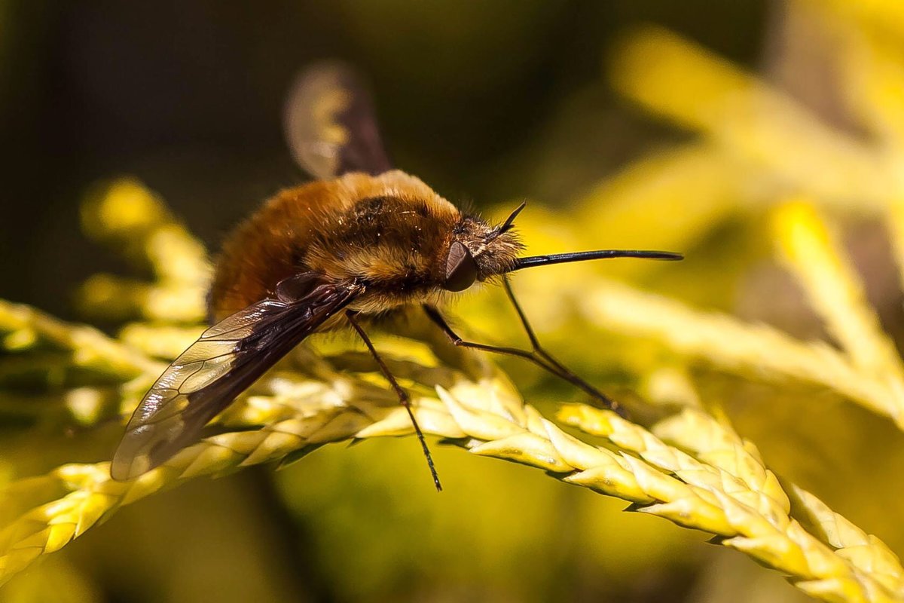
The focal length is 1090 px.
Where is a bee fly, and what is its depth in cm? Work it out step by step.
Pixel: (331, 271)
Endpoints: (110, 470), (521, 208)
Apparent size = sqrt((521 - 110)**2 + (470 - 208)**2) = 487 px
Real size ~ 1.8 cm
Depth = focal length * real size / apparent size = 1090 * 1.8 / 487 = 4.0 cm
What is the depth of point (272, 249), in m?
0.040
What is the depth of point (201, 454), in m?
0.034
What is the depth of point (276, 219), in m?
0.041
